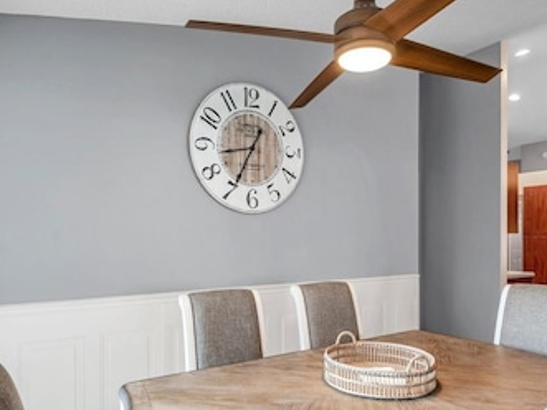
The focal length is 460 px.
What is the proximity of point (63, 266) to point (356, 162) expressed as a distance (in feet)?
7.32

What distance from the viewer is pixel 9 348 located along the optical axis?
2434 mm

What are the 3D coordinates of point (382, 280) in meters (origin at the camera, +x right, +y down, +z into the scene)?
(0.90, 0.63, 3.70)

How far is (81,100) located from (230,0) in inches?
41.5

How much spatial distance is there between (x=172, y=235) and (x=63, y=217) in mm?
634

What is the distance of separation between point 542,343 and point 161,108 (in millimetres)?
2480

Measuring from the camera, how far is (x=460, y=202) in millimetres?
4253

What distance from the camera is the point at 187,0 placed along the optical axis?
109 inches

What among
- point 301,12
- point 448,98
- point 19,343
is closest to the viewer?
point 19,343

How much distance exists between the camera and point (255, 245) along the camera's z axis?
10.5ft

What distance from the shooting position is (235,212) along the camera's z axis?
123 inches

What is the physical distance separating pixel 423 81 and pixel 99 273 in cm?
358

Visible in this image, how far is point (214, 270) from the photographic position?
3034mm

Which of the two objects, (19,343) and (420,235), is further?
(420,235)

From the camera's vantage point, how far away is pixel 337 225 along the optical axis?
354cm

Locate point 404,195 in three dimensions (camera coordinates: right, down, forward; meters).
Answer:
(1.12, -0.06, 3.91)

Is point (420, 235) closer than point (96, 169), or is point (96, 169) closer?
point (96, 169)

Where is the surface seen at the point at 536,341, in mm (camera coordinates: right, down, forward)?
(1238, 645, 2079)

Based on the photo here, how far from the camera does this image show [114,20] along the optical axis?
2876 mm

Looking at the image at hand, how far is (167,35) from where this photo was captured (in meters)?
3.02

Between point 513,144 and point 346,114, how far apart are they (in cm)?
566

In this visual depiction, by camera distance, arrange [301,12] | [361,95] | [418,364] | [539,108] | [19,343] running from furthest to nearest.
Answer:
[539,108]
[361,95]
[301,12]
[19,343]
[418,364]

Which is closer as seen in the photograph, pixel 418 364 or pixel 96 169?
pixel 418 364
